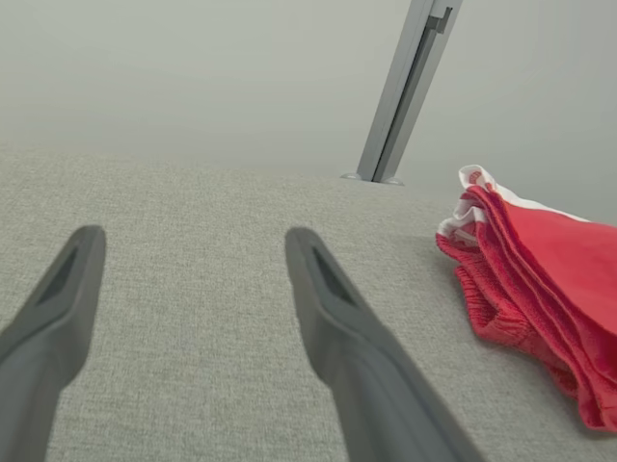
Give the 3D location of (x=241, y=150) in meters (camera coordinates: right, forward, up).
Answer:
(-0.106, 0.744, 0.130)

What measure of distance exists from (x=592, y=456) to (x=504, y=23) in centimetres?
61.3

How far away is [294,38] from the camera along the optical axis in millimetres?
659

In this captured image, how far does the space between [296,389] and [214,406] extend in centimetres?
4.1

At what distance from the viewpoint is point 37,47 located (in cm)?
61.1

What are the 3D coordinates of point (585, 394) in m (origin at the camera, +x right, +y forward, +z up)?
(0.128, 0.252, -0.076)

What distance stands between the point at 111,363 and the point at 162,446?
0.159 ft

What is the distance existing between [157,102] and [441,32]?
0.417 meters

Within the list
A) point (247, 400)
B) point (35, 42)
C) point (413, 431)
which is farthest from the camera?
point (35, 42)

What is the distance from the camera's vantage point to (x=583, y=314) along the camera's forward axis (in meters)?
0.263

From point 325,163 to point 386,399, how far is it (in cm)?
71.8

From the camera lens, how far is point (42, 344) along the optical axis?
0.219ft

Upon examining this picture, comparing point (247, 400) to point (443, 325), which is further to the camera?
point (443, 325)

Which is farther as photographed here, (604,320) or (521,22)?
(521,22)

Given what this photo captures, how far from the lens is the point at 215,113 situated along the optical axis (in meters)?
0.704

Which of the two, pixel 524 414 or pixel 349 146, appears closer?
pixel 524 414

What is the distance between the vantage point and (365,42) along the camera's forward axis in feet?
2.227

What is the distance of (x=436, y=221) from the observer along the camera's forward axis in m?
0.419

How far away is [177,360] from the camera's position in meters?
0.227

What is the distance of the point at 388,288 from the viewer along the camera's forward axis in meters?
0.316

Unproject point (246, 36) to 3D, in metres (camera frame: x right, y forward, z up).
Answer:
(-0.086, 0.648, 0.276)

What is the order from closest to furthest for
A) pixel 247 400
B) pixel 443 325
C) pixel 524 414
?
pixel 247 400, pixel 524 414, pixel 443 325

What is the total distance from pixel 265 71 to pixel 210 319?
0.510 metres
